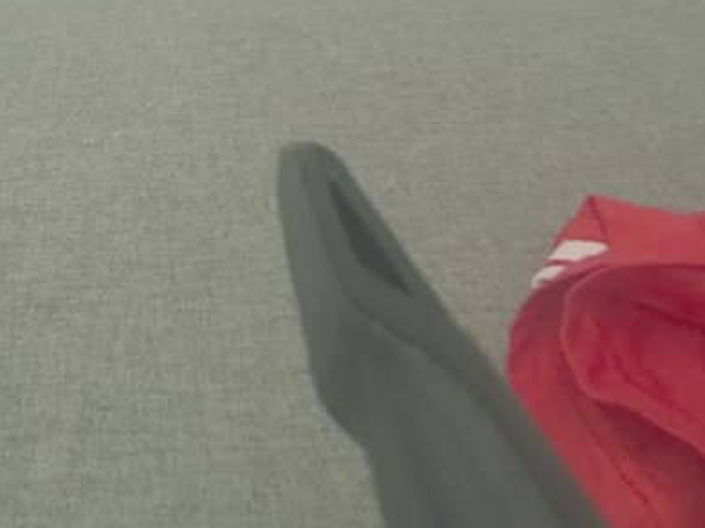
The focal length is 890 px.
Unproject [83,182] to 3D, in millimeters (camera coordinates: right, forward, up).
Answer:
(-96, 311, 28)

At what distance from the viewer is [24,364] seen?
250 mm

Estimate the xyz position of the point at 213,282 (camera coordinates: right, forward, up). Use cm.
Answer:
(-4.2, 27.8, -0.6)

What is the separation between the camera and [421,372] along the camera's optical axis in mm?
79

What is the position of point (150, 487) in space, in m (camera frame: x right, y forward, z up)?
(-0.051, 0.228, -0.056)

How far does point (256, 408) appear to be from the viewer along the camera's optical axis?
0.25 metres

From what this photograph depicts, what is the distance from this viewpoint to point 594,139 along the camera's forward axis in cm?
34.0

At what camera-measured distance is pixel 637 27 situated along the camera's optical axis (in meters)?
0.41

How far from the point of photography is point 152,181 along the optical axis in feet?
1.03

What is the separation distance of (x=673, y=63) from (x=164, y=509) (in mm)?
275

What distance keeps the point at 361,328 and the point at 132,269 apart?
0.21 m

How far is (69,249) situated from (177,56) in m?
0.14

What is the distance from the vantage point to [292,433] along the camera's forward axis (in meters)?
0.24

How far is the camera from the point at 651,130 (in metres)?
0.34

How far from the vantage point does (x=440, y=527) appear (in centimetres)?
7.2

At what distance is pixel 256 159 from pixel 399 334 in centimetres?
25.1

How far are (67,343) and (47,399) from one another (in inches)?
0.78
